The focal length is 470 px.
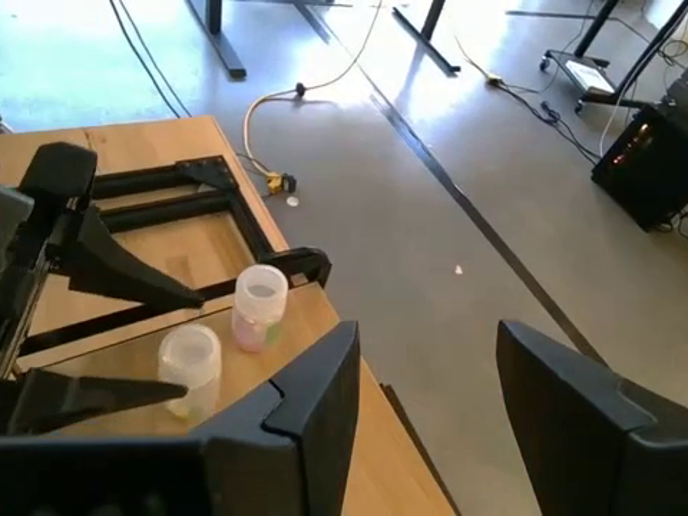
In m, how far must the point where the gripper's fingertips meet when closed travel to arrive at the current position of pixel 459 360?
1.546

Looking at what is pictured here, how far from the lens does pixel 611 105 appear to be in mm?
3103

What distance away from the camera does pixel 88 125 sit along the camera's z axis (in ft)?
6.196

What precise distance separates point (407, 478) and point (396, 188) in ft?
6.008

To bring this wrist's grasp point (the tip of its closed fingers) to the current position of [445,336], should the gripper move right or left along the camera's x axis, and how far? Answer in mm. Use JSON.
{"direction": "right", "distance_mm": 340}

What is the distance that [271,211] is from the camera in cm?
181.2

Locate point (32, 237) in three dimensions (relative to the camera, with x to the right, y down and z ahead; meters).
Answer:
(-0.162, -0.011, 0.260)

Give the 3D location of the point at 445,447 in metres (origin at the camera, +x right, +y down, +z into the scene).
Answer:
(0.305, 0.570, 1.363)

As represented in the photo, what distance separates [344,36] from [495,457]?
8.186ft

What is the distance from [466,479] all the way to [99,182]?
1.231 m

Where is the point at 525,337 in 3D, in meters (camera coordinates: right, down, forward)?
(0.036, 0.016, 0.089)

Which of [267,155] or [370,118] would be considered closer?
[267,155]

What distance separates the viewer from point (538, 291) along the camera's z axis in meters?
1.859

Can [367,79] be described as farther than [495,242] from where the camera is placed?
Yes

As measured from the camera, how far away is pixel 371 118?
93.07 inches

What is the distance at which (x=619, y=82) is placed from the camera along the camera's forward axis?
3200 mm

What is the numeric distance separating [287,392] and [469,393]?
5.076ft

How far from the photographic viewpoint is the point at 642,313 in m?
1.920

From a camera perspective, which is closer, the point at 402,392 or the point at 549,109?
the point at 402,392

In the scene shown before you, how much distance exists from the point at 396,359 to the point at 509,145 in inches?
62.46

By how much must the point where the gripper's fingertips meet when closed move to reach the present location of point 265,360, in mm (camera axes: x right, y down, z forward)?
(-75, 53, 223)

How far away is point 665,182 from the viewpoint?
2216 mm

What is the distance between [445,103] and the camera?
8.645ft

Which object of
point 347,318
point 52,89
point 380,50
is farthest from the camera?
point 380,50

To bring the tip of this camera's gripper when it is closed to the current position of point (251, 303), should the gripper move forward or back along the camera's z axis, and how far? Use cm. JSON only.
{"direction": "forward", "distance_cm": 19.2}

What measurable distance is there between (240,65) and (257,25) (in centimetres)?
48.4

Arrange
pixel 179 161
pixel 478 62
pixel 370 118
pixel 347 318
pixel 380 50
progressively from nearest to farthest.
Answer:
pixel 179 161 < pixel 347 318 < pixel 370 118 < pixel 380 50 < pixel 478 62
